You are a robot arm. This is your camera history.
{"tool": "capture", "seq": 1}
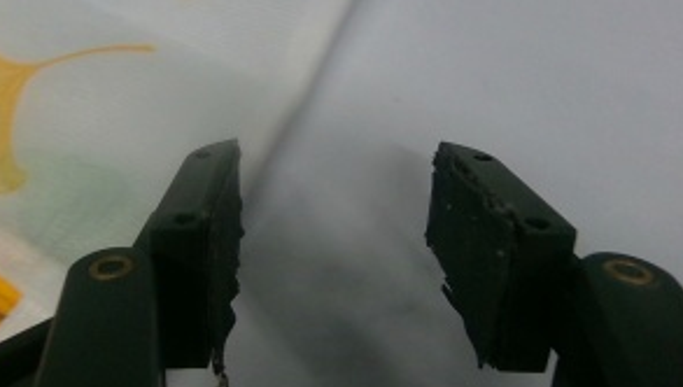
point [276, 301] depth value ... 11.7 centimetres
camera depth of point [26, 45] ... 13.1 centimetres
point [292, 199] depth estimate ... 12.6 centimetres
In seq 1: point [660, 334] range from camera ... 6.0 centimetres
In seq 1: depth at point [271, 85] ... 13.7 centimetres
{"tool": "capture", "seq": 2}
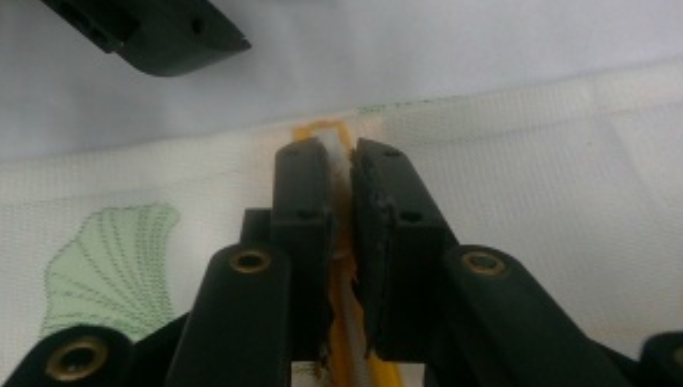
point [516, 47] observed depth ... 13.9 centimetres
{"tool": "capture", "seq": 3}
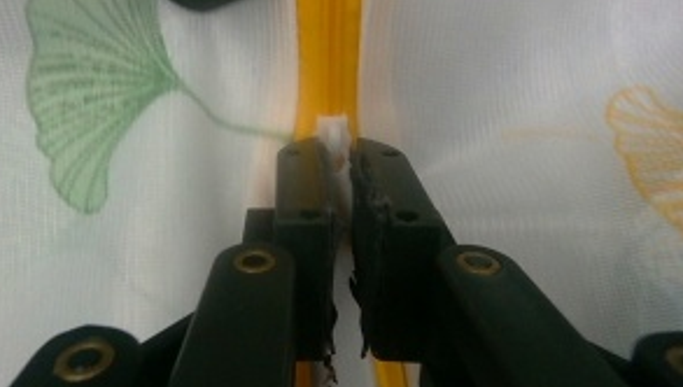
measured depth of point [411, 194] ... 7.9 centimetres
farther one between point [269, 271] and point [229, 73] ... point [229, 73]
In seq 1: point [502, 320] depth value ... 7.6 centimetres
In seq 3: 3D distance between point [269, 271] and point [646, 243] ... 8.3 centimetres
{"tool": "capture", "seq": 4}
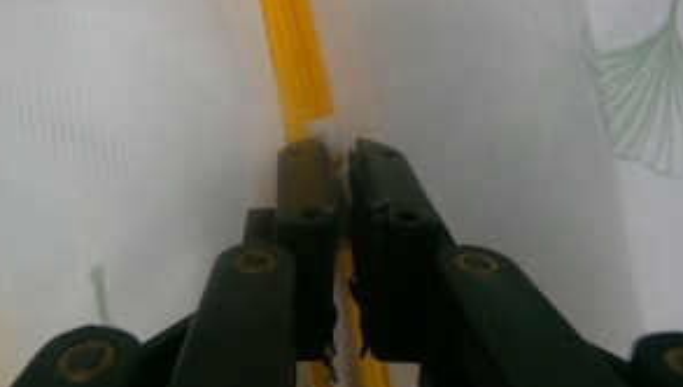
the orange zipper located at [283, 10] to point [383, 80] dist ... 2.5 centimetres
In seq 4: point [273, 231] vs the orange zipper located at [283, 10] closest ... point [273, 231]
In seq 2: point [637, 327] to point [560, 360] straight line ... 7.4 centimetres
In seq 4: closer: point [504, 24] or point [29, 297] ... point [29, 297]
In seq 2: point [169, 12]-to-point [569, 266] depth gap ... 3.4 centimetres
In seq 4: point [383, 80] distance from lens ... 10.7 centimetres
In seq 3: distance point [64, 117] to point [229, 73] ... 3.3 centimetres
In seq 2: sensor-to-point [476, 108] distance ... 13.1 centimetres
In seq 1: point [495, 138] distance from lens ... 14.2 centimetres
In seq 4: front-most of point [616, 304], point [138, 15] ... point [138, 15]
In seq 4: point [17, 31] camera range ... 10.6 centimetres
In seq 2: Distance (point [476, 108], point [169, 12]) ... 7.9 centimetres
